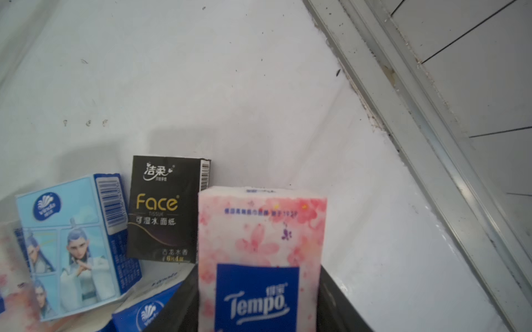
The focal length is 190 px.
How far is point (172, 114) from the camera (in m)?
0.138
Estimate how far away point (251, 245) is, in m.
0.067
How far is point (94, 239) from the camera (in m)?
0.112
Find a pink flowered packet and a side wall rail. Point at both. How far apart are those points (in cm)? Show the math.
Pink flowered packet: pixel (259, 230), depth ≈ 6.7 cm
Side wall rail: pixel (417, 138), depth ≈ 14.2 cm
Offset in the image plane ≈ 12.8 cm
Depth offset = 14.2 - 6.7 = 7.5 cm
Straight-line distance = sqrt(offset in the image plane^2 + depth offset^2) = sqrt(12.8^2 + 7.5^2) = 14.8 cm
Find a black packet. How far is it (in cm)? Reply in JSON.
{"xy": [165, 207], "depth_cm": 11.5}
